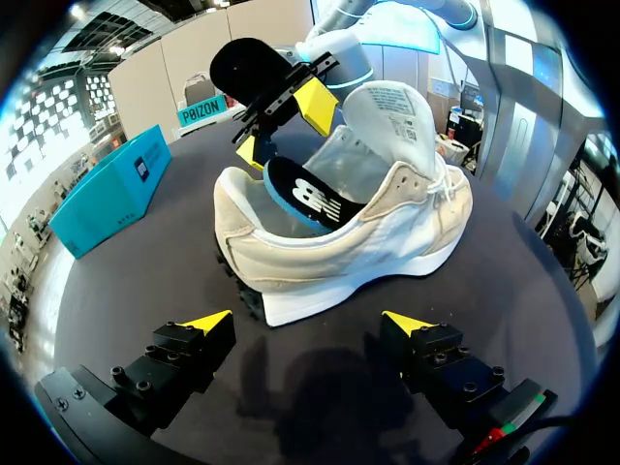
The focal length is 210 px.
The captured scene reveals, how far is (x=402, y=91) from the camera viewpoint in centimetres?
9.3

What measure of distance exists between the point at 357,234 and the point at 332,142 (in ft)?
0.287

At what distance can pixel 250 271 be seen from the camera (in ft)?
0.397

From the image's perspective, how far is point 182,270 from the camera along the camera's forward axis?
21.8 cm

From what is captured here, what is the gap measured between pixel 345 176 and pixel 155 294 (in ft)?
0.836

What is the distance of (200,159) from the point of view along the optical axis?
469mm

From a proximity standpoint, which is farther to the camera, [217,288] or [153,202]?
[153,202]

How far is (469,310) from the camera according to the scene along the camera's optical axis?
5.71 inches

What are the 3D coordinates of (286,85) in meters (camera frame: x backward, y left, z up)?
(-0.153, 0.021, 0.141)

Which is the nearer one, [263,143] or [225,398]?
[225,398]

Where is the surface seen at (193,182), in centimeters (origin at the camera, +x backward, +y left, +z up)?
(-37.5, 24.4, 11.6)

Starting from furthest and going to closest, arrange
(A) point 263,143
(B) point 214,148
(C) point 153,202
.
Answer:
(B) point 214,148 → (C) point 153,202 → (A) point 263,143

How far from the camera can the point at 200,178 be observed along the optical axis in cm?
38.1

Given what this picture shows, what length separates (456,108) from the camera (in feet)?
5.309

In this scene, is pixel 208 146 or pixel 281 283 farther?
pixel 208 146

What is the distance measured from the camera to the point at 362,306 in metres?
0.170

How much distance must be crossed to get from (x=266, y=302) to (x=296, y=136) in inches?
17.60

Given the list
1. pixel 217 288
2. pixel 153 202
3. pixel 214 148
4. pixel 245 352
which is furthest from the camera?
pixel 214 148

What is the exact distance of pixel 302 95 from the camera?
0.362 feet

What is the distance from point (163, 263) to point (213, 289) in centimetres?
10.4

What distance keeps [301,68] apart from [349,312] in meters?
0.222

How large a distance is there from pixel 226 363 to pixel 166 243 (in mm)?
208

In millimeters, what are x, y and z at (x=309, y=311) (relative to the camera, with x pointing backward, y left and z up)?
(-158, -1, -60)
